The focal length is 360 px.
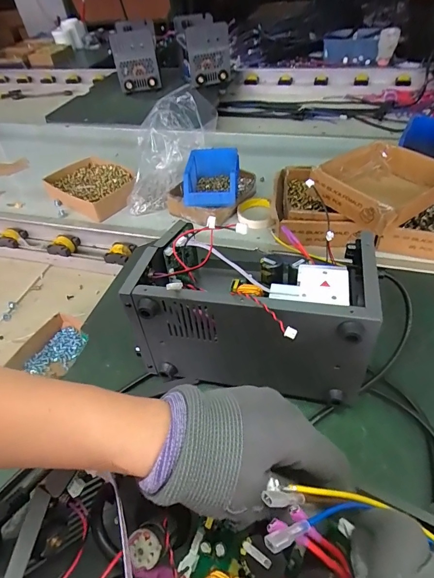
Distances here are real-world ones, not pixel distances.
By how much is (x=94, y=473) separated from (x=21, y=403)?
8.7cm

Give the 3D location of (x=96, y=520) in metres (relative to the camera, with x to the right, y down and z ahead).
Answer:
(-0.102, 0.195, 0.306)

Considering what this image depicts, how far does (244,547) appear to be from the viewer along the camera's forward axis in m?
0.231

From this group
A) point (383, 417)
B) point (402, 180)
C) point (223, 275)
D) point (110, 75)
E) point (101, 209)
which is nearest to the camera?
point (383, 417)

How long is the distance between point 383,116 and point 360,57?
1.291 feet

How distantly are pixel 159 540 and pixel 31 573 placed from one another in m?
0.107

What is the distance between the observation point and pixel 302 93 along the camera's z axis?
1.485 metres

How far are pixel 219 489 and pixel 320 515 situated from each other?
2.48 inches

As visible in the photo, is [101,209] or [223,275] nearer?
[223,275]

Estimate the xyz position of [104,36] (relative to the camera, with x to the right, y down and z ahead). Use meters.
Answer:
(-0.696, -1.558, 2.233)

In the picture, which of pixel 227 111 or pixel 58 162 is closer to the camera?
pixel 58 162

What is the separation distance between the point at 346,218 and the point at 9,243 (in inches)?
29.61

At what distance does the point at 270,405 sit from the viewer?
22.8 centimetres

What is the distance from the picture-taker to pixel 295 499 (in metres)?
0.205

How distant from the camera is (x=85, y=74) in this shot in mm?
1706

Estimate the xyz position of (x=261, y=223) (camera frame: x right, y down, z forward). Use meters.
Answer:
(0.091, -0.134, 0.744)

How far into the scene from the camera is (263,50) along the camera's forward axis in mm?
1610

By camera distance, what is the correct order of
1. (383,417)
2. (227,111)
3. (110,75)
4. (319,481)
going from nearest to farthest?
(319,481) → (383,417) → (227,111) → (110,75)

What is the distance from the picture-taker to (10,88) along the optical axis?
5.760ft

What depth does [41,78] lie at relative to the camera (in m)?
1.700

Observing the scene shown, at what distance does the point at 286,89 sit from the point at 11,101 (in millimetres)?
1261

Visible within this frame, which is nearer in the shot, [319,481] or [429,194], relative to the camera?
[319,481]

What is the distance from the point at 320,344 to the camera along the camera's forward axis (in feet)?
1.285
